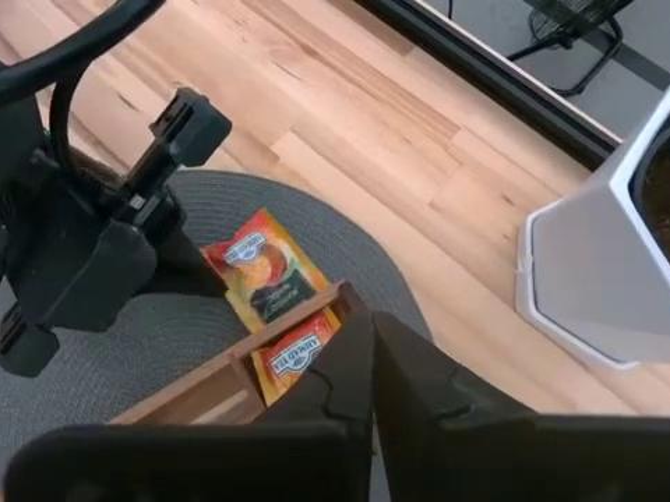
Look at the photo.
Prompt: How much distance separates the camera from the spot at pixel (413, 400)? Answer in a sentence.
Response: From the viewpoint of this photo, the spot at pixel (413, 400) is 7.0 cm away.

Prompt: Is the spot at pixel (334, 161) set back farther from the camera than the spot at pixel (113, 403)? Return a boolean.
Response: True

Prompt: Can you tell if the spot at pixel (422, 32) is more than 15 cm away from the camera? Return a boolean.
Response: True

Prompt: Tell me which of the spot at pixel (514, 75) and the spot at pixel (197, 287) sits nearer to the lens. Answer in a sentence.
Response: The spot at pixel (514, 75) and the spot at pixel (197, 287) differ in depth, and the closer of them is the spot at pixel (197, 287).

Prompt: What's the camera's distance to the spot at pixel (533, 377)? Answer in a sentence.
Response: The scene depth at the spot at pixel (533, 377) is 31.5 cm.

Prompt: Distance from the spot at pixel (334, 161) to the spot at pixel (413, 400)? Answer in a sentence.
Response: The spot at pixel (413, 400) and the spot at pixel (334, 161) are 30.4 cm apart.

